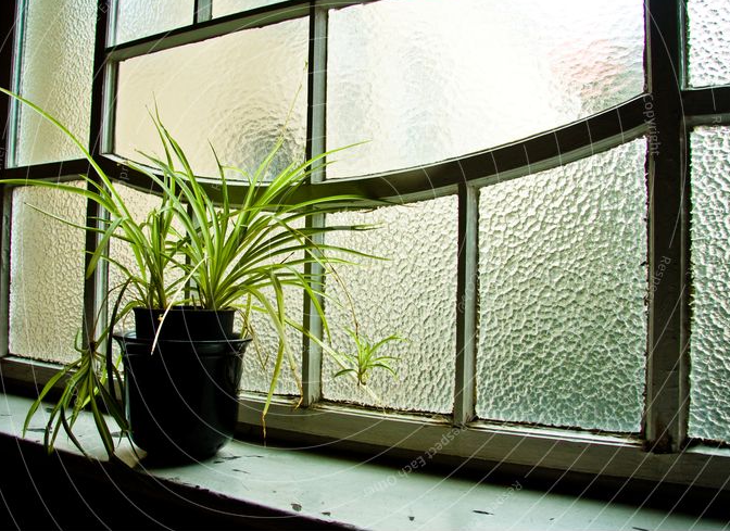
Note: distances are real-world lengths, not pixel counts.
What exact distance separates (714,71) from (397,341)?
374 mm

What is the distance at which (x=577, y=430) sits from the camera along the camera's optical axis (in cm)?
48

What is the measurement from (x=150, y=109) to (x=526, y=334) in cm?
61

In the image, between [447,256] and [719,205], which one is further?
[447,256]

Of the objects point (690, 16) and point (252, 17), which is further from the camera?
point (252, 17)

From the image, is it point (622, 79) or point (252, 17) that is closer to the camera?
point (622, 79)

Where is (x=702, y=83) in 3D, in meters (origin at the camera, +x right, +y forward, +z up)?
(0.28, 0.45, 0.15)

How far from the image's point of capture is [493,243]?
0.52m

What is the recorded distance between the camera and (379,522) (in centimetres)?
42

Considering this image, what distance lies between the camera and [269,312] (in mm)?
472

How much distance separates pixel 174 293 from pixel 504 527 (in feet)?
1.14

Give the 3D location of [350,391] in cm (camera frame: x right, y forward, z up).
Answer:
(-2, 58, -14)

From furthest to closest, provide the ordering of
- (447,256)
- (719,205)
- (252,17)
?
(252,17) → (447,256) → (719,205)

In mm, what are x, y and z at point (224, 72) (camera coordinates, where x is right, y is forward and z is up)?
(-191, 680, 261)

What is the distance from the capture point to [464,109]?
21.5 inches

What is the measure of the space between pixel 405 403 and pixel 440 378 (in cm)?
5

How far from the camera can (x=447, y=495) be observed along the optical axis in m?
0.47

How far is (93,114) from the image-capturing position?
0.76 meters

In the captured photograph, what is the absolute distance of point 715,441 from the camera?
0.44 meters

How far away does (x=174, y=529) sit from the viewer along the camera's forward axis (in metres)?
0.50

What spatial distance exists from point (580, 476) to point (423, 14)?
0.49 meters

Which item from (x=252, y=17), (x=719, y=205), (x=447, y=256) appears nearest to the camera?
(x=719, y=205)

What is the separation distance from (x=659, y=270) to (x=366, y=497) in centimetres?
33
